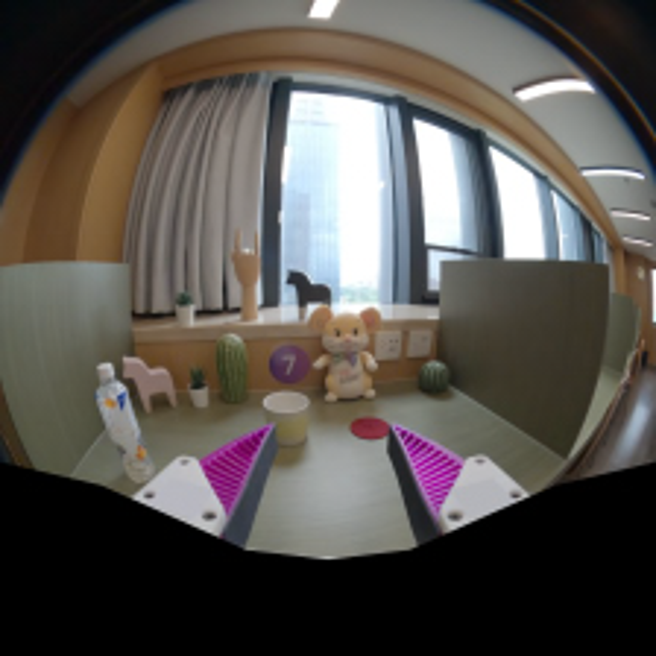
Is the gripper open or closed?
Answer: The gripper is open.
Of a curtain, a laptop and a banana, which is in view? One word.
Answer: Curtain
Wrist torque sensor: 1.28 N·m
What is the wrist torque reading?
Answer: 1.28 N·m
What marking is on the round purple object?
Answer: It has a white number 7 on it.
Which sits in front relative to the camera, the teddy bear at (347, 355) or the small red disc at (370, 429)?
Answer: small red disc
